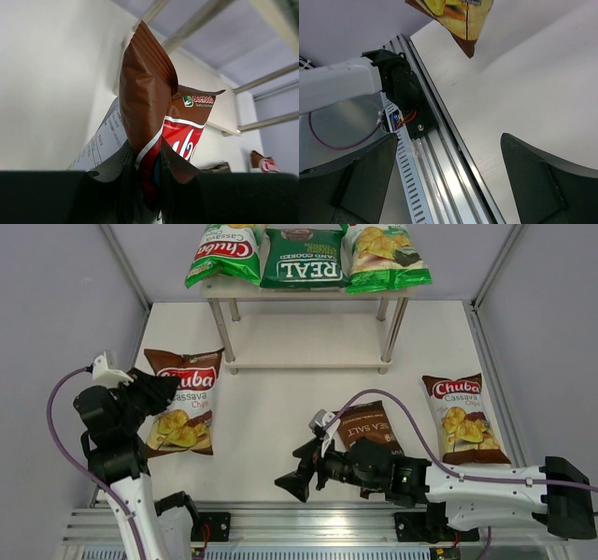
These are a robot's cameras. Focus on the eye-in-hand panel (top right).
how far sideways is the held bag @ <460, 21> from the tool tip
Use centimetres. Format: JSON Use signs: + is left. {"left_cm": -1.9}
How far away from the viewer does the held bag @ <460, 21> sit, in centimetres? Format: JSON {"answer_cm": 29.1}
